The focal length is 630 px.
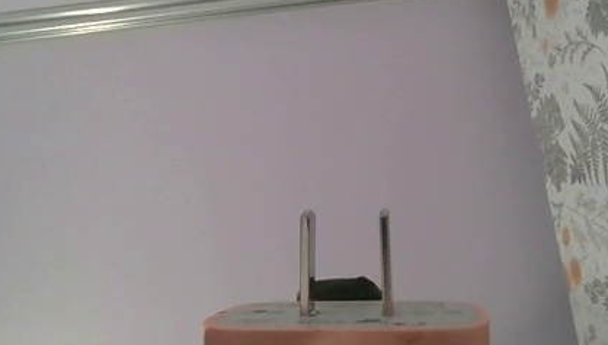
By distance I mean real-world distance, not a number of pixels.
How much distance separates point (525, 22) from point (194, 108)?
0.418 metres

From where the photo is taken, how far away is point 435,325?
0.089 m

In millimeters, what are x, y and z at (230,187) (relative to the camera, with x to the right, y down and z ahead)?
(-89, 18, 780)

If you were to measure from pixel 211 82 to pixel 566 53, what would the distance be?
435mm

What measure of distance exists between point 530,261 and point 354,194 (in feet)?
0.746

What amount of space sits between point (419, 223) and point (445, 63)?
0.216 metres

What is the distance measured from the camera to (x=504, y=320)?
71.6cm

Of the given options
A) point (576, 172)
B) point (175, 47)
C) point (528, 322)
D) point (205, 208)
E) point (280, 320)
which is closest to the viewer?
point (280, 320)

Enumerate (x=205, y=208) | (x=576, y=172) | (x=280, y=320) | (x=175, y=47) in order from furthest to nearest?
(x=175, y=47), (x=205, y=208), (x=576, y=172), (x=280, y=320)

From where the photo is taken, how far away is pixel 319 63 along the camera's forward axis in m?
0.817

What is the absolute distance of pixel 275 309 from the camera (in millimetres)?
106

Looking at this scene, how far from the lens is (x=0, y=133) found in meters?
0.820

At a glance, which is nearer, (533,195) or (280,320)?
(280,320)

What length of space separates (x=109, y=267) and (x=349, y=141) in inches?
12.92

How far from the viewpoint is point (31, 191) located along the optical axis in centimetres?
79.6

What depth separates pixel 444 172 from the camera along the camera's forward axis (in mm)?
770

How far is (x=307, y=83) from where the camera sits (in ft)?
2.660

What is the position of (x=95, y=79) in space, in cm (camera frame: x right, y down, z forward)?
(-26.9, -12.0, 83.1)

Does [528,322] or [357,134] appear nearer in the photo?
[528,322]

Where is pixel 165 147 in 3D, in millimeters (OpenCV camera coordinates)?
(-173, -31, 799)

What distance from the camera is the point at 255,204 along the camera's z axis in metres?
0.772

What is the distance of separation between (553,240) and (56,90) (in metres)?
0.656
